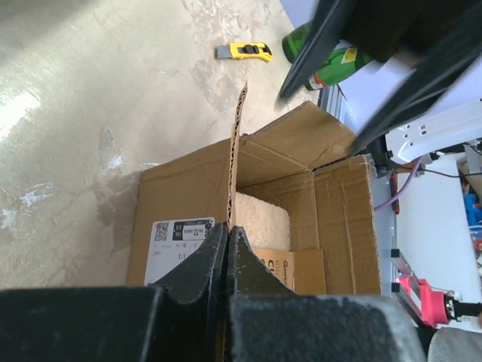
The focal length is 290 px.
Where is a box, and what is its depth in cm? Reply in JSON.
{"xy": [268, 165], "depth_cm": 28.1}
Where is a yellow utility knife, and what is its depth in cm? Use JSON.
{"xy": [236, 50], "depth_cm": 45.8}
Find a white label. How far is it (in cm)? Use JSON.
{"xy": [176, 239], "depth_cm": 20.7}
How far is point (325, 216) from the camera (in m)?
0.274
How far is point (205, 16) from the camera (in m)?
0.427
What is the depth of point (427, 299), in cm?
105.2
